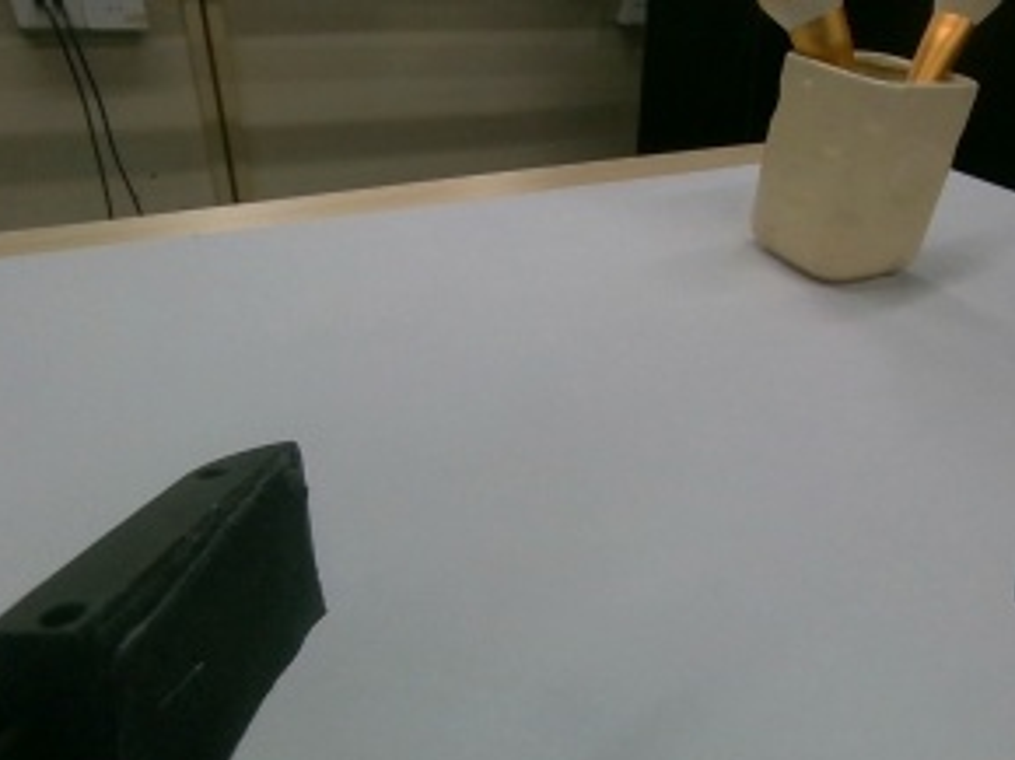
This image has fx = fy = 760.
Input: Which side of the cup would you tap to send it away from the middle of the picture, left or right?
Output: Left
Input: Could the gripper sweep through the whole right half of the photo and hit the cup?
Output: Yes
